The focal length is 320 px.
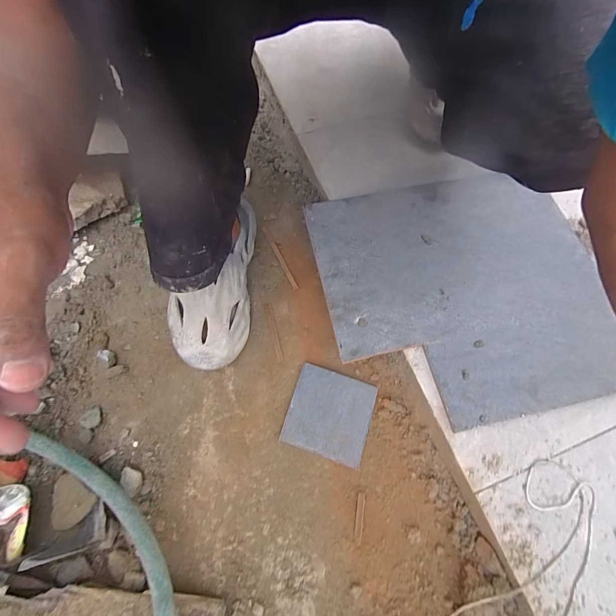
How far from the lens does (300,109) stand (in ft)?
1.91

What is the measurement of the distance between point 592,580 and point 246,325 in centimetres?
49.0

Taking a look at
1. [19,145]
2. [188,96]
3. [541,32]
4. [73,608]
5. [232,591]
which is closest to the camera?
[19,145]

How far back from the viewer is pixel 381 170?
54.1 centimetres

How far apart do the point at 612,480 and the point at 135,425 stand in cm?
58.6

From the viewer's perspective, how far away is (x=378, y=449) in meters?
0.43

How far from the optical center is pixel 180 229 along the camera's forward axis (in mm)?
278

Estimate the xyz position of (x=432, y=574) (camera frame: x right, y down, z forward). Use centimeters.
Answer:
(14.6, 31.2, 36.8)

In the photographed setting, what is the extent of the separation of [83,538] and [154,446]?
11.3 centimetres

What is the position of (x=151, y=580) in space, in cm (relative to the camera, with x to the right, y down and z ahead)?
(-15.5, 27.1, 31.9)

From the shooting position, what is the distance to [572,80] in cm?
25.1

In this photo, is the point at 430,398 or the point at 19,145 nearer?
the point at 19,145

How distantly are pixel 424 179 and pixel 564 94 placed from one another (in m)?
0.27

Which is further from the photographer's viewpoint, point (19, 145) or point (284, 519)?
point (284, 519)

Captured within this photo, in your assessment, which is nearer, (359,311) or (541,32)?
(541,32)

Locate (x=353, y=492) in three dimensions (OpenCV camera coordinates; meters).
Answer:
(0.058, 0.236, 0.405)

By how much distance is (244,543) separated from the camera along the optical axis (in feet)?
1.26

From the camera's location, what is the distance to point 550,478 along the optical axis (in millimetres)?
360

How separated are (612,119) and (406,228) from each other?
30.7cm

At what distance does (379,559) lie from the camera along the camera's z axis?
0.38 meters

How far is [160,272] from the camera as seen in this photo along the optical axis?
309 millimetres

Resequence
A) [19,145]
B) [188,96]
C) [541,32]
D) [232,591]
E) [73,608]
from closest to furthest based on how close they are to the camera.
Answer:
[19,145], [188,96], [541,32], [73,608], [232,591]

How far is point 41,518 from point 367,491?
0.39 metres
